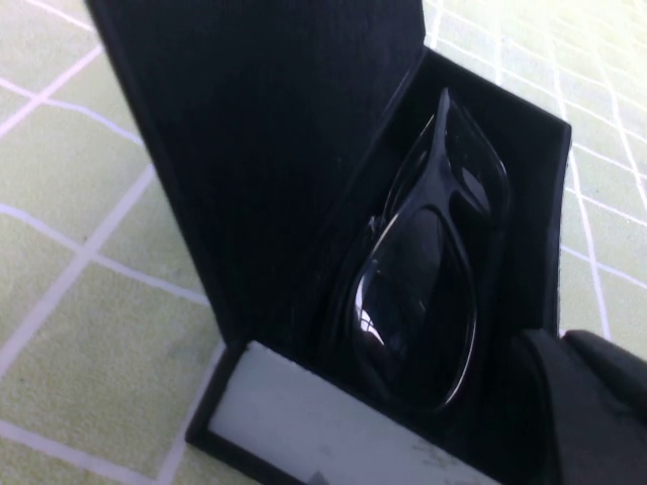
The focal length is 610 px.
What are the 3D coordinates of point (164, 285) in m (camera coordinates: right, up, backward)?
(-0.040, -0.009, -0.157)

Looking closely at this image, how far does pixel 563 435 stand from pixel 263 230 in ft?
0.21

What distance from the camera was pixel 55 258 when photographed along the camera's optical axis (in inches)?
5.88

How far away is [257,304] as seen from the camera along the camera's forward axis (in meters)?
0.12

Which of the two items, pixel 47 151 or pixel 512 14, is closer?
pixel 47 151

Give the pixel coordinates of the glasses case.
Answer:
(264, 182)

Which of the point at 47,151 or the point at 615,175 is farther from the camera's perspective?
the point at 615,175

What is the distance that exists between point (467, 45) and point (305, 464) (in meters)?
0.28

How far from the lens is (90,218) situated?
0.532ft

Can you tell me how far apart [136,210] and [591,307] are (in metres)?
0.15

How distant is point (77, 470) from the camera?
119 mm

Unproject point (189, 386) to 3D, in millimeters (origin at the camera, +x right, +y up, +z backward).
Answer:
(-30, -31, -140)

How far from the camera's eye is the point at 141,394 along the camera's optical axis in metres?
0.13

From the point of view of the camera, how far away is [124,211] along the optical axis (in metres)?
0.17

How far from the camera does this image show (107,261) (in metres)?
0.15

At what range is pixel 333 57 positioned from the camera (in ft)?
0.47

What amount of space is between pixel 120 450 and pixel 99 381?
0.054 feet

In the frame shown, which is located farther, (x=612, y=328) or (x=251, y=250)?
(x=612, y=328)
